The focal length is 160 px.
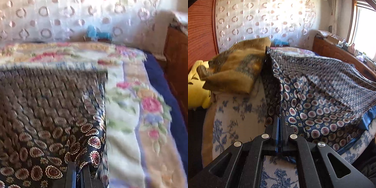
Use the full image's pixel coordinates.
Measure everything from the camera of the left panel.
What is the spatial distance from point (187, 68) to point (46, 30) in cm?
174.5

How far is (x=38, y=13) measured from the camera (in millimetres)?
1867

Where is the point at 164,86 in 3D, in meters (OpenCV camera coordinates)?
(0.422, -0.062, 0.909)

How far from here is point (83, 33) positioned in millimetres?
2018

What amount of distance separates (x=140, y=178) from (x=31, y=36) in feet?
7.198

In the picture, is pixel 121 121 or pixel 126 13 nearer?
pixel 121 121

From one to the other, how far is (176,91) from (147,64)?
66.6 centimetres

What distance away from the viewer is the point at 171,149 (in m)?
0.527

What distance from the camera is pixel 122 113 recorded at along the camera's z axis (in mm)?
664

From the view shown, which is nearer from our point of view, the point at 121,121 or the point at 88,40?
the point at 121,121

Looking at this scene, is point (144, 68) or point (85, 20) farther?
point (85, 20)

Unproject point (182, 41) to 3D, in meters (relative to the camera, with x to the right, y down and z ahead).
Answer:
(0.951, -0.609, 1.499)

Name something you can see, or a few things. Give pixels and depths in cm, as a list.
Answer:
- bed (133,116): 65.9 cm

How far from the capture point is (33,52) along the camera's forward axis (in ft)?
3.976

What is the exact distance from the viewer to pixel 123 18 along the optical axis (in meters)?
1.856

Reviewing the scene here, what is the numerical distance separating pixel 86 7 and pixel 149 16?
783mm

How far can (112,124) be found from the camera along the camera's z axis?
23.75 inches

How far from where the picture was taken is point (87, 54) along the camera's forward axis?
1182 millimetres
